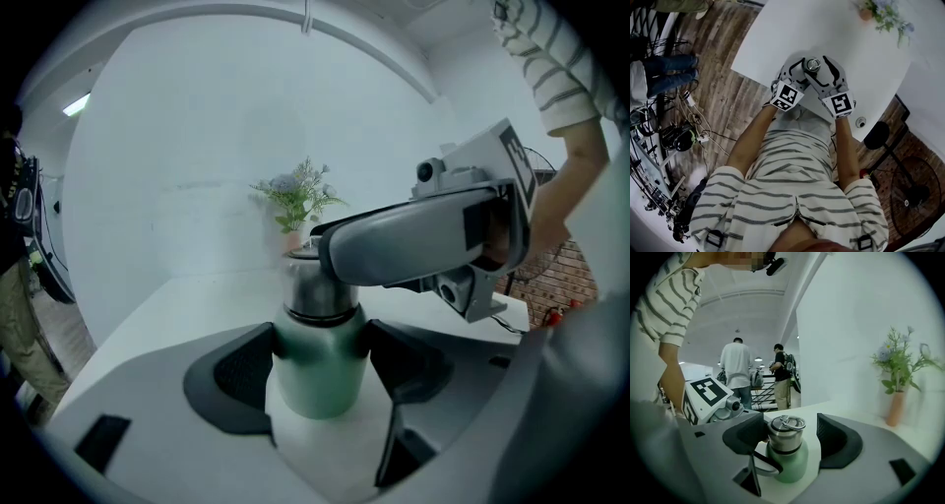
the green bottle located at (317, 372) depth value: 0.091 metres.
range the spot at (410, 310) to the green bottle located at (317, 372): 0.294 metres.
the spot at (249, 317) vs the spot at (415, 282) closest: The spot at (415, 282).
further back: the spot at (244, 180) or the spot at (279, 296): The spot at (244, 180).
depth at the spot at (241, 163): 0.404 metres.
